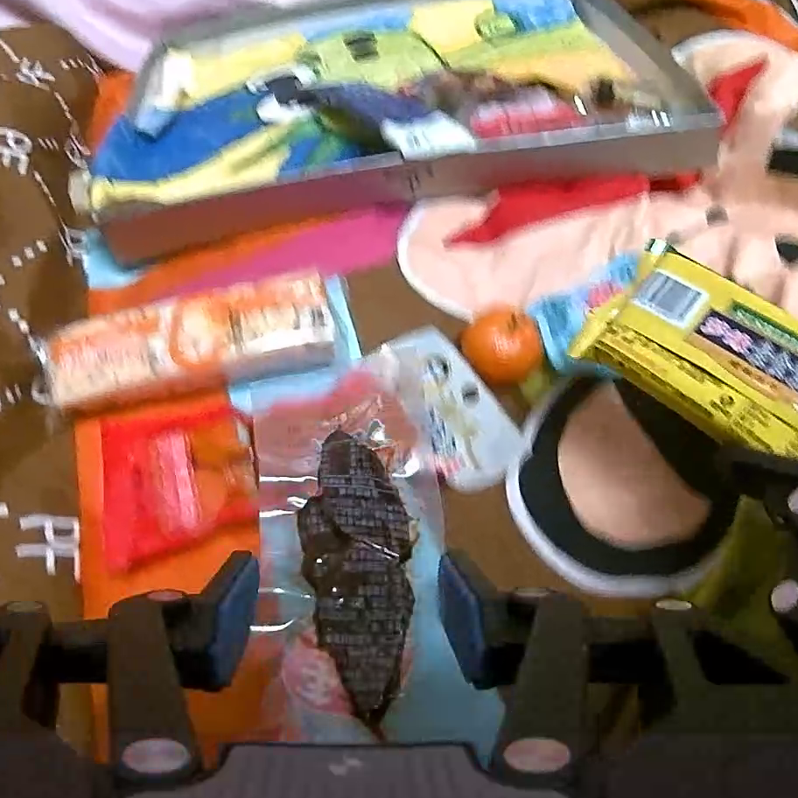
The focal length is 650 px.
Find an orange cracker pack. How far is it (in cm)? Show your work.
Location: (248, 330)
Endpoints: (180, 298), (198, 390)
Span in pixels = sqrt((198 - 180)**2 + (390 - 298)**2) = 94 px
True span ~ 4.0 cm
Depth = focal length * true span / span in pixels = 650 * 4.0 / 94 = 27.7 cm
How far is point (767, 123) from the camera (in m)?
0.30
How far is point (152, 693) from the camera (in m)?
0.07
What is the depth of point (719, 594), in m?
0.17
